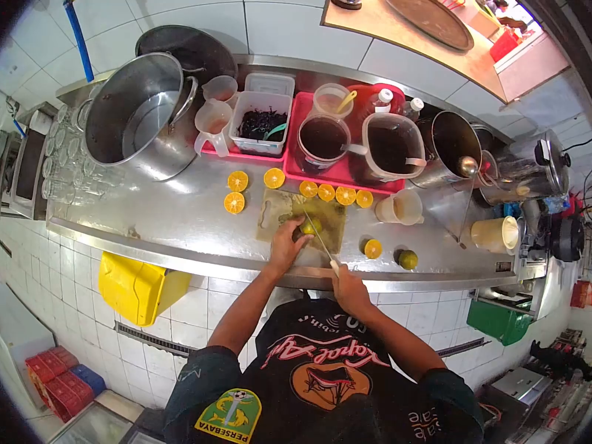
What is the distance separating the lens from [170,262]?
624mm

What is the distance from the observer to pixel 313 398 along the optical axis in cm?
22.5

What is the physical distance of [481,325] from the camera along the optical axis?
4.266 feet

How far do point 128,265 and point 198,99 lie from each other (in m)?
0.812

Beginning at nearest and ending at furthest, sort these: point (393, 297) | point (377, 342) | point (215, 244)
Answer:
point (377, 342) → point (215, 244) → point (393, 297)

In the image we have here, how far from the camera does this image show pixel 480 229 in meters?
0.664

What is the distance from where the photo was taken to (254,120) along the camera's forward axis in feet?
1.967

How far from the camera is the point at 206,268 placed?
64.0 centimetres

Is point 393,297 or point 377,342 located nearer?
point 377,342

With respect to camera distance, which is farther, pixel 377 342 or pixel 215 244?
pixel 215 244

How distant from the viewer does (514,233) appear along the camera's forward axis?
1.663ft

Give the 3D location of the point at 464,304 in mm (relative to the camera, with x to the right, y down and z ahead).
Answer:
(1495, 757, 1518)

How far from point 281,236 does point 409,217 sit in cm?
33.7

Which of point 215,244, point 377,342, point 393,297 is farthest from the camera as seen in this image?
point 393,297

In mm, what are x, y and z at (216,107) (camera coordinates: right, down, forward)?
(-215, -302, 522)

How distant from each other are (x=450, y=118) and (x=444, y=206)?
0.336 meters

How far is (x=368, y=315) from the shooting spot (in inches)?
18.15

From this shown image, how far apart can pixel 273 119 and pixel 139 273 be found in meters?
0.864

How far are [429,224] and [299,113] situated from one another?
0.582 m

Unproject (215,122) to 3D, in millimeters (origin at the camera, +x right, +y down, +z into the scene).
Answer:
(-233, -283, 581)

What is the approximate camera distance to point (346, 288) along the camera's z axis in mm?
517

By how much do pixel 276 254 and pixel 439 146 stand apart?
1.784 feet
